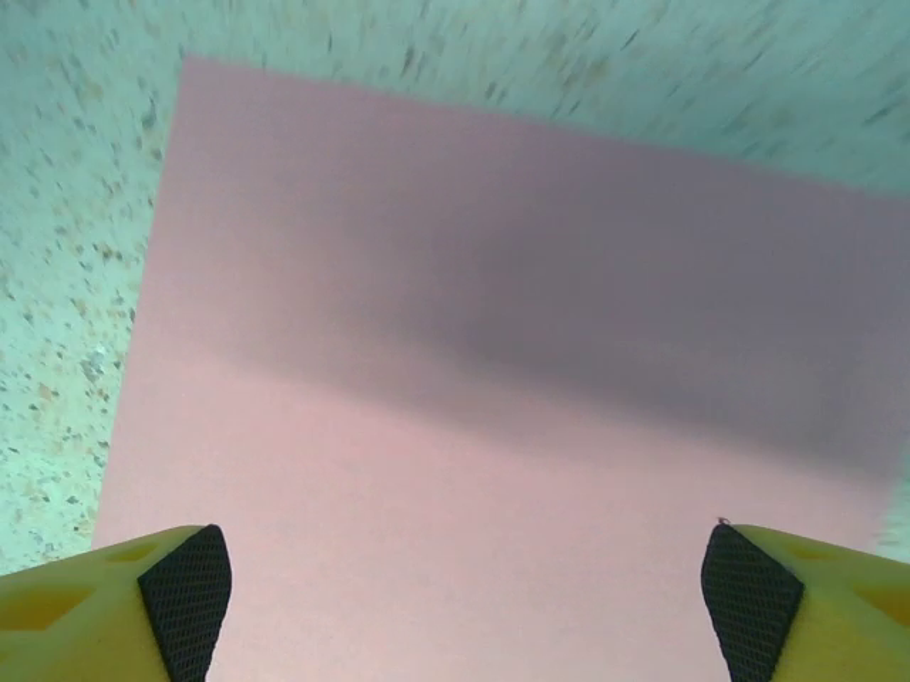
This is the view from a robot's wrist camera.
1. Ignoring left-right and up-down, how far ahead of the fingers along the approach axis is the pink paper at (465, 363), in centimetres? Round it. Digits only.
6
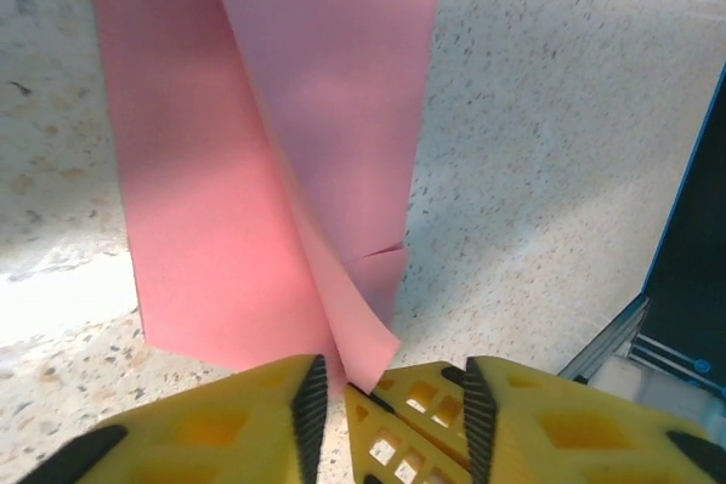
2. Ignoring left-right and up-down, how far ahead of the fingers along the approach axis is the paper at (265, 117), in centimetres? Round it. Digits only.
6
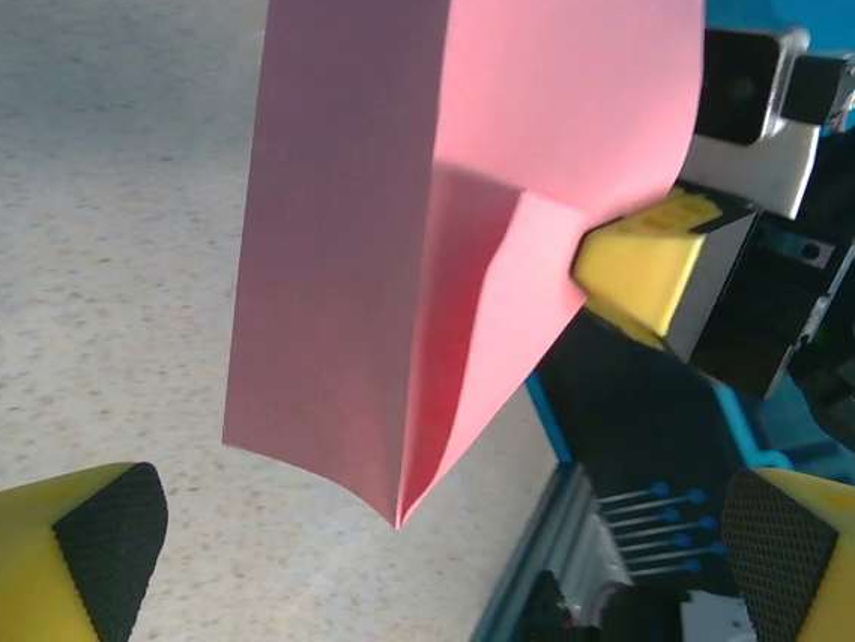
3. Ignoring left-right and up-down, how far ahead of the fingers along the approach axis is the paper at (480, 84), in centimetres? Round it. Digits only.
9
